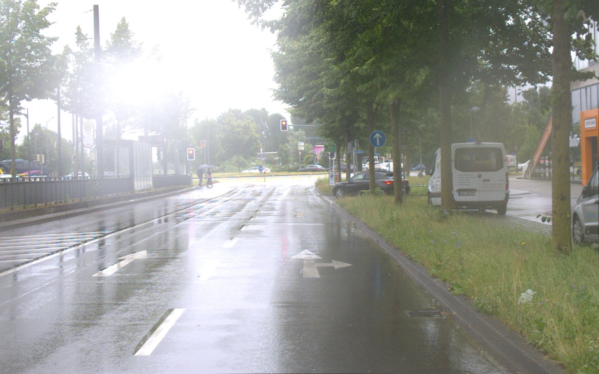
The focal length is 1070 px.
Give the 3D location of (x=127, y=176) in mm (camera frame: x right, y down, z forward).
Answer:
(-8380, -321, 52683)

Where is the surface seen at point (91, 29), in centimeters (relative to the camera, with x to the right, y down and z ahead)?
(-832, -620, 4327)

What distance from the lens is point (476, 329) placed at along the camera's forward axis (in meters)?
10.5

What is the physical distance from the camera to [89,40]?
4326 centimetres

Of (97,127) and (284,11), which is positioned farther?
(97,127)

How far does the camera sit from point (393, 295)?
38.1 m

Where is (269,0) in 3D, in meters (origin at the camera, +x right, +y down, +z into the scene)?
(-0.60, -3.79, 22.35)

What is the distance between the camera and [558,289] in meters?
9.88

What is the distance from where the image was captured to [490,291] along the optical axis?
10828mm

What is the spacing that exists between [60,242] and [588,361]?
1705 cm

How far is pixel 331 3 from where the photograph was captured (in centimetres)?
2092

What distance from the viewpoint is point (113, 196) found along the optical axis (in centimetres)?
4517

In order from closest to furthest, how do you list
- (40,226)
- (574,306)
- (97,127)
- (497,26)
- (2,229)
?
(574,306), (497,26), (2,229), (40,226), (97,127)

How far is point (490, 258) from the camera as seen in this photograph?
42.5 feet

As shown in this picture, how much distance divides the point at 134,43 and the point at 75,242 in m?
30.6

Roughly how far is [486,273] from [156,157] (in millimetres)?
48081

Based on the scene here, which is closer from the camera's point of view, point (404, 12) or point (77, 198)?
point (404, 12)

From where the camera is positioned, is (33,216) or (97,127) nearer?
(33,216)

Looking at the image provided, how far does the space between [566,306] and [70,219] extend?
2601 cm

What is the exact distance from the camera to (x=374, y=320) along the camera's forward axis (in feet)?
125

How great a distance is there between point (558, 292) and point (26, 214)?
907 inches

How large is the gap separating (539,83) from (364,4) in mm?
4950

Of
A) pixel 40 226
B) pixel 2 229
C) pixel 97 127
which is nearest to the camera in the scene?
pixel 2 229
